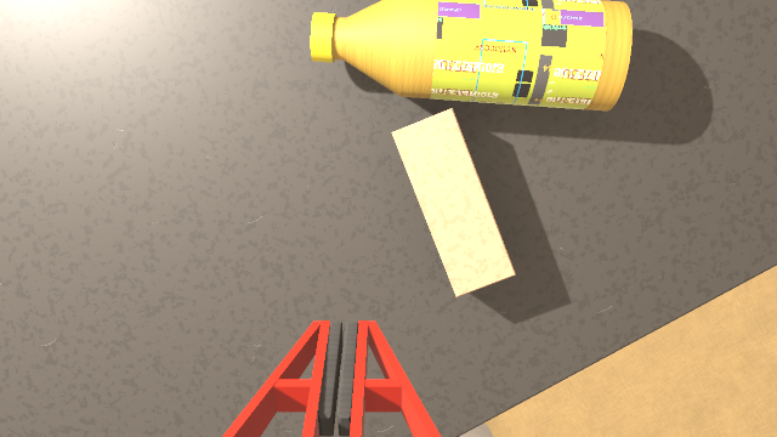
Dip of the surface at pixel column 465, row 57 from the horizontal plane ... 17°
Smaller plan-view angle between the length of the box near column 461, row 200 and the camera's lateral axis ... 68°
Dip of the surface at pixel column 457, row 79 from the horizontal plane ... 42°
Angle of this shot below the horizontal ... 82°
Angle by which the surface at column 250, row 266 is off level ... 0°
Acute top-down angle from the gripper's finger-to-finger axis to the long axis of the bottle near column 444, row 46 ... 4°
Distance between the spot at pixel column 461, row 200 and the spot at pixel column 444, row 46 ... 9.5 cm
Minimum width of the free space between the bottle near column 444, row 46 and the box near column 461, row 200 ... 0.5 cm
